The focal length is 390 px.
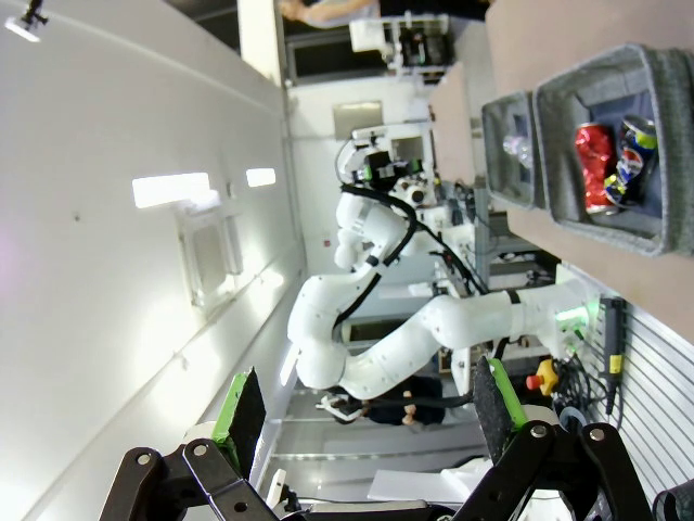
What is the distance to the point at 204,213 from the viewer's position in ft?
10.16

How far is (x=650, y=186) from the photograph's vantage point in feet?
1.25

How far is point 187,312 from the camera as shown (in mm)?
2671

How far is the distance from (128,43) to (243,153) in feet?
6.93

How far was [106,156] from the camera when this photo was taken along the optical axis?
6.211ft

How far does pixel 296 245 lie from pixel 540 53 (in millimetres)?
5485

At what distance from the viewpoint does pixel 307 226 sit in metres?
6.31

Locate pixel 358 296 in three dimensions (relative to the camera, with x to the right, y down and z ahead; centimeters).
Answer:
(3.2, 6.7, 99.6)

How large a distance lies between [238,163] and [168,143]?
1.37m

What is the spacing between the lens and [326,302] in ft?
3.14

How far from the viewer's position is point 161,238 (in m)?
2.44

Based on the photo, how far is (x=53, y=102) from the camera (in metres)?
1.44

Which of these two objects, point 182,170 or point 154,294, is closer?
point 154,294

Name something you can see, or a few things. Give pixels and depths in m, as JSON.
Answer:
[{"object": "cans", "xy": [607, 163], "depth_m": 0.444}]

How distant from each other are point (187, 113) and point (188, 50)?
60.9 centimetres

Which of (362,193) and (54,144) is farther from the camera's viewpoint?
(54,144)

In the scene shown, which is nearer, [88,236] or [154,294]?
[88,236]

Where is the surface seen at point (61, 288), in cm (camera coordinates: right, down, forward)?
(-132.1, 8.4, 151.6)
